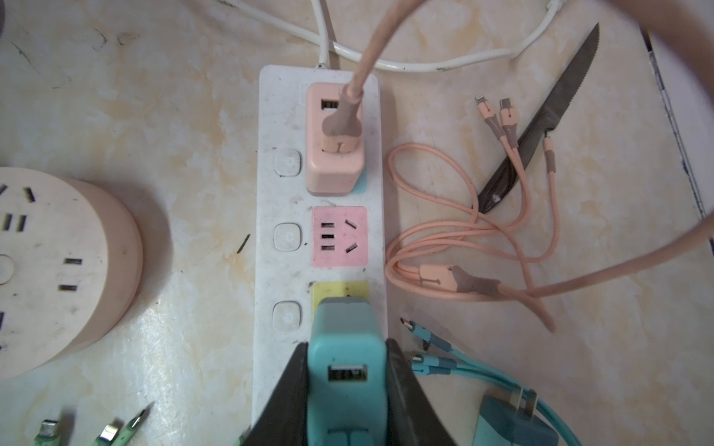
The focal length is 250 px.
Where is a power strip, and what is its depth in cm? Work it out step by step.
Pixel: (323, 231)
Opposite edges: (256, 244), (384, 247)
Size in the image = √((384 − 256)² + (247 − 244)²) = 128 px
Actual size ≈ 7.6 cm
Distance = focal length × actual size ÷ size in the image = 250 × 7.6 ÷ 128 = 14.8 cm
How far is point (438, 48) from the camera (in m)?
0.211
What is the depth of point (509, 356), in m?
0.191
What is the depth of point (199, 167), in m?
0.173
